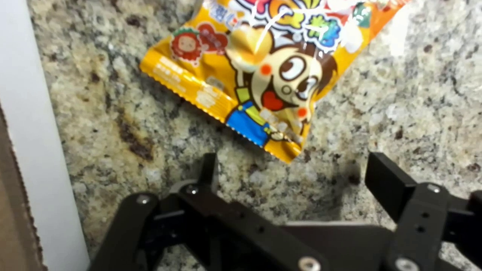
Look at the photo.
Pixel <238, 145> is 0.000 meters above the counter.
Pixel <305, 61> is 0.023 meters above the counter.
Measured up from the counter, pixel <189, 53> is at 0.017 meters.
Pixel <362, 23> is 0.016 meters above the counter.
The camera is 0.153 meters above the counter.
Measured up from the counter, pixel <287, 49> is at 0.021 meters.
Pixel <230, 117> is 0.016 meters above the counter.
